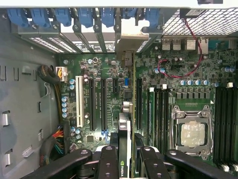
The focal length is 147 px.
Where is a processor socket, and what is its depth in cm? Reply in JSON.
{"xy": [192, 132], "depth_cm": 25.8}
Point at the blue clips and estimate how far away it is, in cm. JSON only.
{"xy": [85, 16], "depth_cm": 12.9}
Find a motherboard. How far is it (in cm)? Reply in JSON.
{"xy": [111, 74], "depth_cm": 25.5}
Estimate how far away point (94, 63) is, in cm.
25.3
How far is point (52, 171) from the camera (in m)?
0.077
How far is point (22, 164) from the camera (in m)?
0.159
